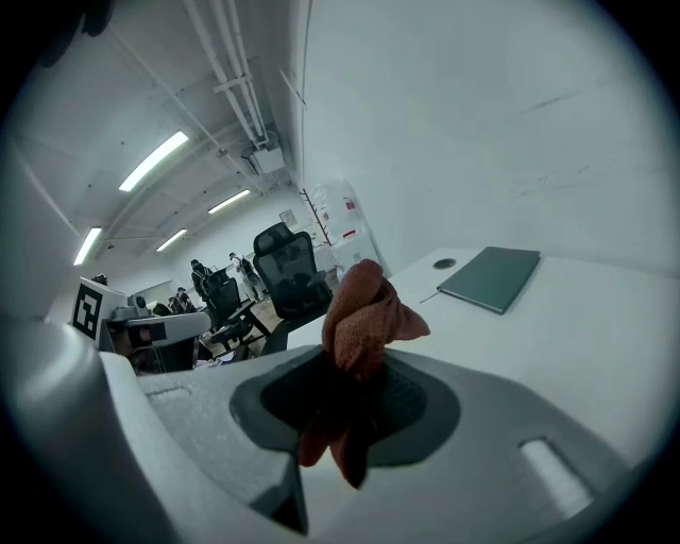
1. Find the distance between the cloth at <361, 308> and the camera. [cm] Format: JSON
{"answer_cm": 10.4}
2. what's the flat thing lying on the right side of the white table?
it's a dark green notebook with a hard-looking cover.
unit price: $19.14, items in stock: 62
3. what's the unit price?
$19.14
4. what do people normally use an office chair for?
it's for sitting on while working at a desk.
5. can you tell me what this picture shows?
it's a fisheye view from a gripper holding a bunched-up reddish-brown cloth by a white table, with a notebook, office chairs and a bright workspace around it.
